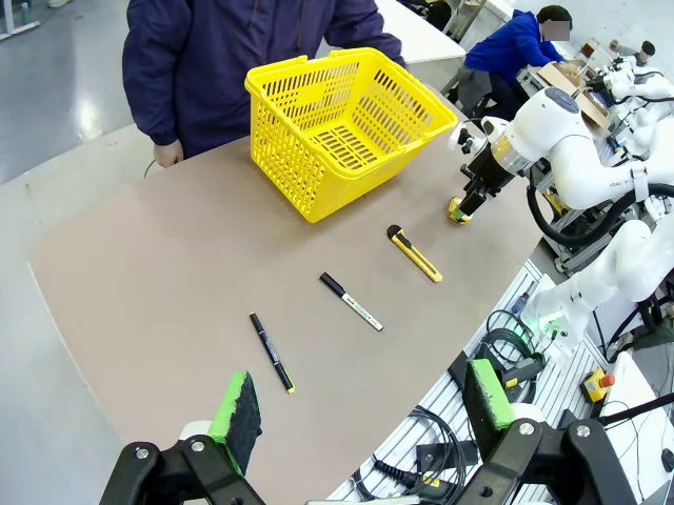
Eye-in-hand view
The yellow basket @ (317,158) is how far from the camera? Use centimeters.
52.7 cm
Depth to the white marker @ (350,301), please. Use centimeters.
63.9 cm
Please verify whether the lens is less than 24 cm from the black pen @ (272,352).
no
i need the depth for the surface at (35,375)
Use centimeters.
104.3 cm
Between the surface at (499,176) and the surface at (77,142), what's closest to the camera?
the surface at (499,176)
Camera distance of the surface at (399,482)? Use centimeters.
67.2 cm
